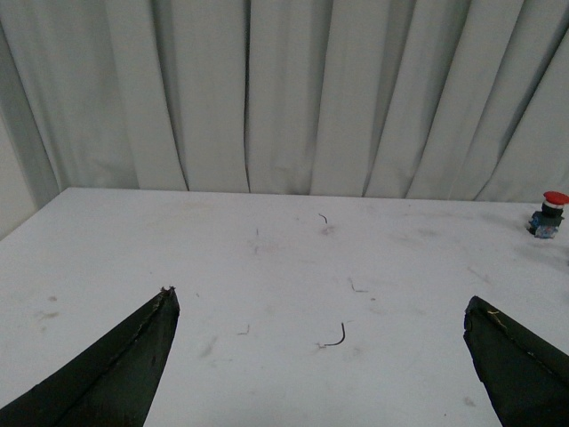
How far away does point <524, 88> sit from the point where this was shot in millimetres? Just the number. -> 571
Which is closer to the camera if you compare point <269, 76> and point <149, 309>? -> point <149, 309>
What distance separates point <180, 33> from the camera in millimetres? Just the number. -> 528
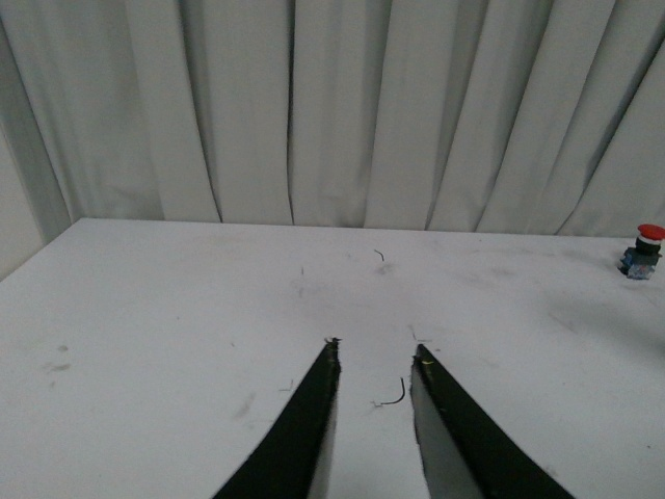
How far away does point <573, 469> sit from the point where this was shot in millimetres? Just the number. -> 351
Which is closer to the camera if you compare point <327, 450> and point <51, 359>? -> point <327, 450>
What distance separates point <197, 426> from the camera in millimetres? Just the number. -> 371
